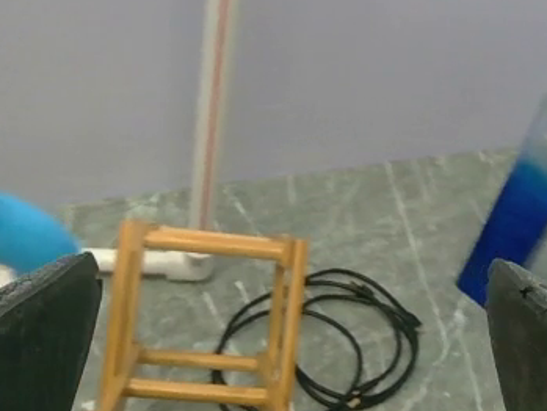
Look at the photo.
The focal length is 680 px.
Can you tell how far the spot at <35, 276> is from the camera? 12.9 cm or so.
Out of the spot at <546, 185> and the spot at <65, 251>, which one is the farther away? The spot at <546, 185>.
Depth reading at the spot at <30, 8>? 65.5 cm.
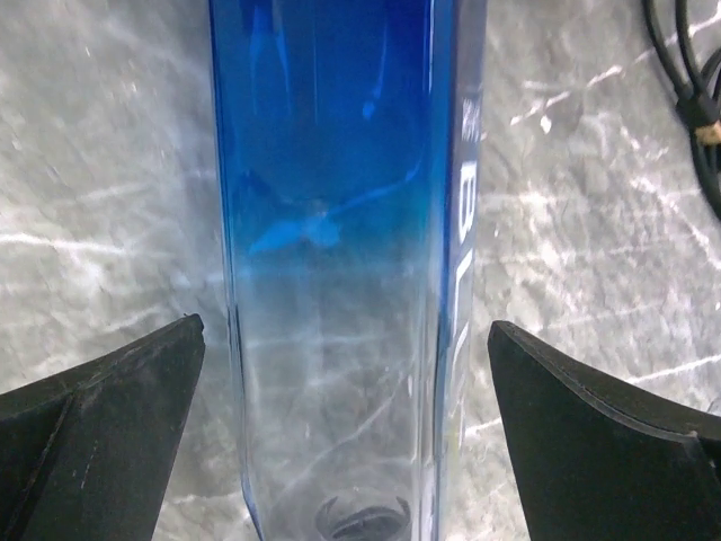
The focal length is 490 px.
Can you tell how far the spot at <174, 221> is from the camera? 16.8 cm or so.
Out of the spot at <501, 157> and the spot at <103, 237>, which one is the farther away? The spot at <501, 157>.
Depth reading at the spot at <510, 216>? 23.0 cm.
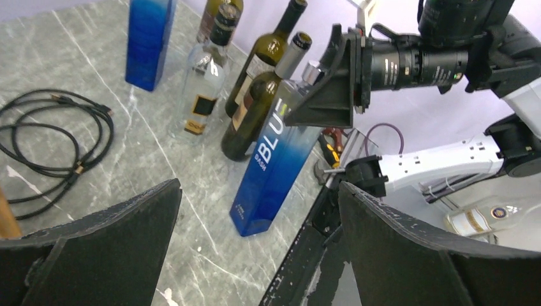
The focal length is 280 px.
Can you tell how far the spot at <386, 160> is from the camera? 53.0 cm or so.
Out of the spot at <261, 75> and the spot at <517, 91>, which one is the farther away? The spot at <261, 75>.
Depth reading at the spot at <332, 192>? 64.0 cm.
